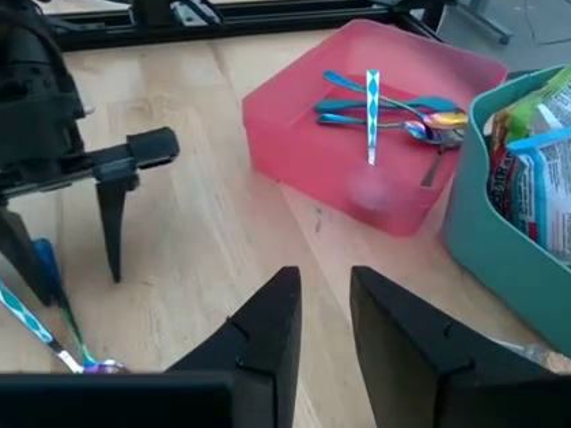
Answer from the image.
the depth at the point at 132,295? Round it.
32 centimeters

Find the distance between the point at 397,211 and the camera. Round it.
36 centimeters

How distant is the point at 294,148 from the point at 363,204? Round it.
8 centimeters

